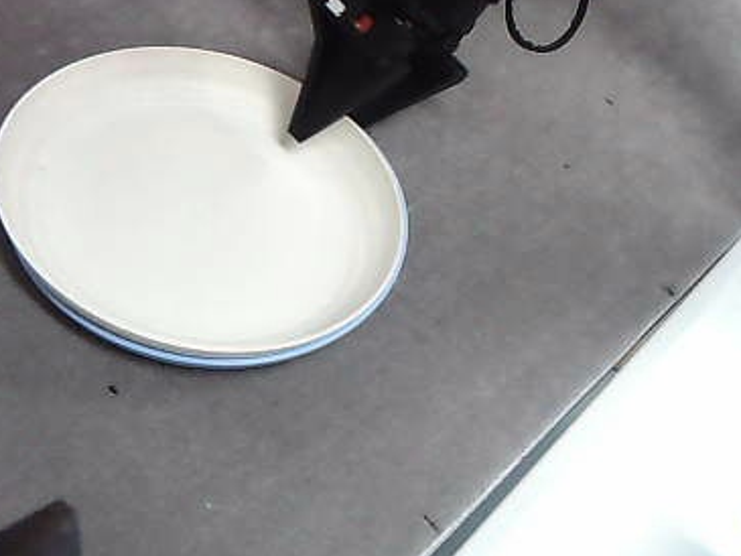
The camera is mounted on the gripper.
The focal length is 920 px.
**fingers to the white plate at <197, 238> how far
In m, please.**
0.38

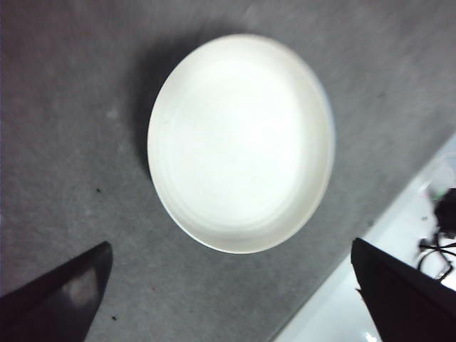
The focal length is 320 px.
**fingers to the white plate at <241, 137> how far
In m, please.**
0.22

